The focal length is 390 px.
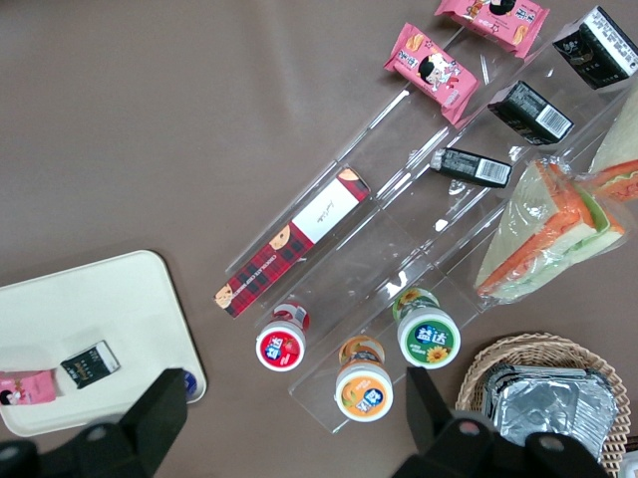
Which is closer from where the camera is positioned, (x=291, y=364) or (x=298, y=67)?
(x=291, y=364)

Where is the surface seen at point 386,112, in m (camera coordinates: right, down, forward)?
(0.087, -0.178, 0.533)

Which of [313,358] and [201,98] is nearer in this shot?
[201,98]

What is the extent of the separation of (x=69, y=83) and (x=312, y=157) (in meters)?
0.378

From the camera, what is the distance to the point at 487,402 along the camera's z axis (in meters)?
0.520

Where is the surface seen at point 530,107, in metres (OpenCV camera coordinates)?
(0.211, -0.135, 0.387)

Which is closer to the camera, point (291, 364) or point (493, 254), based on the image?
point (493, 254)

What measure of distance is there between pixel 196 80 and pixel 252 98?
0.279ft

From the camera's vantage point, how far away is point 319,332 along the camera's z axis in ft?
1.967

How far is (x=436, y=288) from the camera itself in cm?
56.8

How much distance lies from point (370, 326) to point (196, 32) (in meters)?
0.480

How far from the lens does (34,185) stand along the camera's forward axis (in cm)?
59.5

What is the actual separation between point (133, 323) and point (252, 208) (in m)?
0.278

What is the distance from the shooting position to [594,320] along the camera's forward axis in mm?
563

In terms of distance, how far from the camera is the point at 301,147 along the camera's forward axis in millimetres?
552

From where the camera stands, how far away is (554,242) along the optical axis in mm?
321

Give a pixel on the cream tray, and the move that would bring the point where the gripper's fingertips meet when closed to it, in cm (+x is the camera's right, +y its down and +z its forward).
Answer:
(90, 310), offset (-37.1, 6.2, 46.8)

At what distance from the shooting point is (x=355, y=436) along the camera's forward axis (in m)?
0.630
